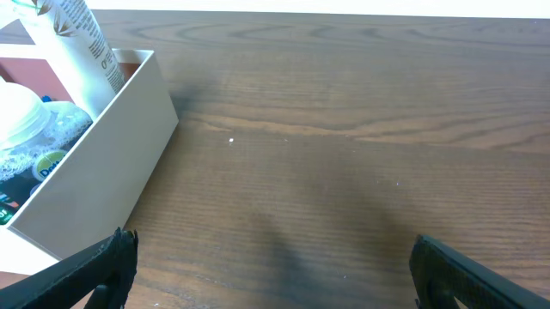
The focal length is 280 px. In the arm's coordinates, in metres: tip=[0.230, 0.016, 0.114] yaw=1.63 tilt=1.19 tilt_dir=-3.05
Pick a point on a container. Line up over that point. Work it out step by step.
Container: at (94, 163)
Going straight down, the gripper lands: below the picture
Gap right in the picture ≈ -0.134 m
Gap up in the picture ≈ 0.092 m
Picture right, in the arm's axes = (cos(yaw), sin(yaw)) = (cos(1.63), sin(1.63)) = (-0.059, 0.998)
Picture up, in the arm's axes = (-sin(yaw), cos(yaw)) = (-0.998, -0.059)
Move = gap right * picture right + gap up * picture up = -0.134 * (-0.059, 0.998) + 0.092 * (-0.998, -0.059) = (-0.084, -0.139) m
Target = tip + move = (0.230, 0.016) + (-0.084, -0.139) = (0.146, -0.123) m
Length of the move = sqrt((-0.084)^2 + (-0.139)^2) = 0.162 m
Lined up to begin with (within 0.02 m)? 0.162 >= 0.02, so no
